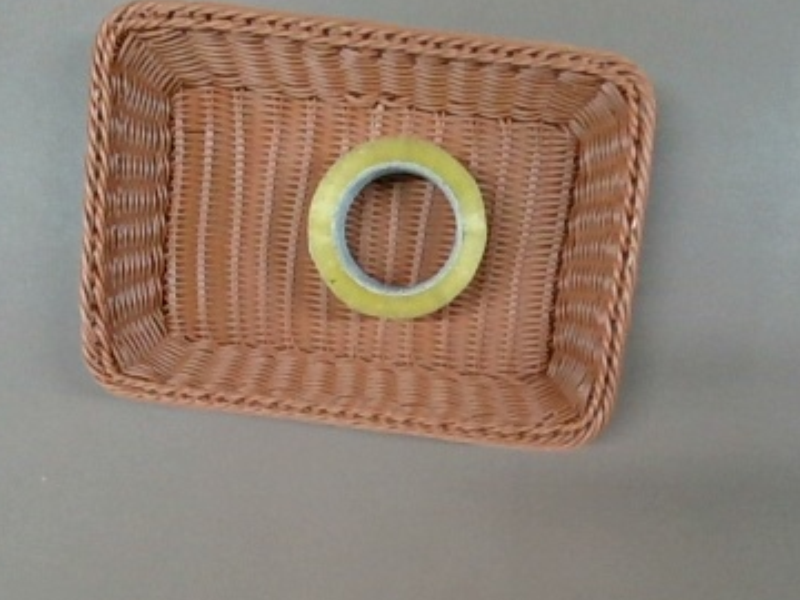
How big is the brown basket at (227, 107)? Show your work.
Real size ≈ 34.3 cm
Edge pixels: (86, 191), (635, 258)
Size in pixels = √((635 - 86)² + (258 - 191)²) = 553 px
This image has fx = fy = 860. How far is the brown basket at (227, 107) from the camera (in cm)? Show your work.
Depth = focal length × real size / size in pixels = 860 × 34.3 / 553 = 53.3 cm
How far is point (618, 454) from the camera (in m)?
0.623
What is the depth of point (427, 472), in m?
0.629
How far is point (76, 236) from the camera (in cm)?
60.4
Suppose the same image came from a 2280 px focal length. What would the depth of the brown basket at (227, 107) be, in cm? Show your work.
Depth = focal length × real size / size in pixels = 2280 × 34.3 / 553 = 141.4 cm
